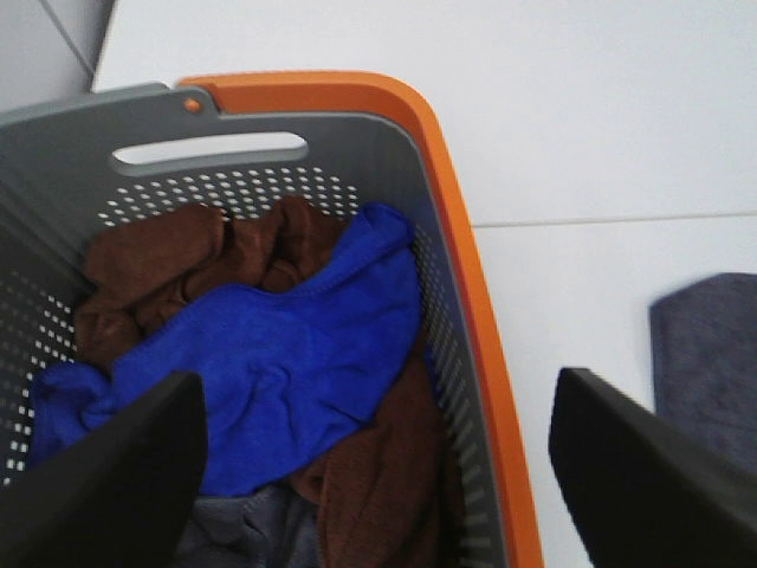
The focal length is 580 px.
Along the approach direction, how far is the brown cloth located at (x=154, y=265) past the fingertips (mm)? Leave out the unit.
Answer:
260
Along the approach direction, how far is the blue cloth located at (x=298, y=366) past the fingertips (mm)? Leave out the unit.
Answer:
221
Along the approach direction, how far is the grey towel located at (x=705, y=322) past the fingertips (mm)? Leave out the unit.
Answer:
293
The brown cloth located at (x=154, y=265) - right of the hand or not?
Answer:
No.
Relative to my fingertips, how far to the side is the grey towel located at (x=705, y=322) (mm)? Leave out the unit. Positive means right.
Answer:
252
